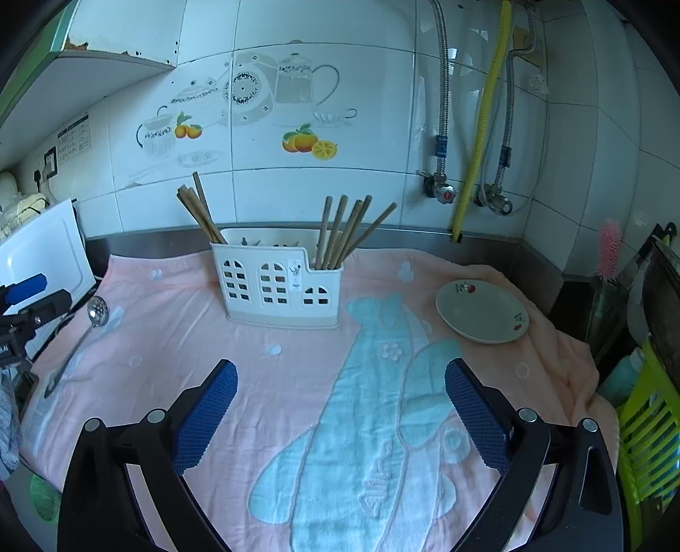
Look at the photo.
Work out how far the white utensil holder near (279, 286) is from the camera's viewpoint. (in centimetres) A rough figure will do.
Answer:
37
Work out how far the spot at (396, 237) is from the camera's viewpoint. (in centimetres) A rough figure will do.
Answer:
49
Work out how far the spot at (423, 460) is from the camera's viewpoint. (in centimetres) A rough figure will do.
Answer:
24
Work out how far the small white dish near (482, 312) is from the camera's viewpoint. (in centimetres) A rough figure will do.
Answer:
44
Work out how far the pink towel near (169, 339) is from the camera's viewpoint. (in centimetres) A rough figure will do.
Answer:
36
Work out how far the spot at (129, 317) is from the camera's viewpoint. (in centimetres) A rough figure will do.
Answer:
38
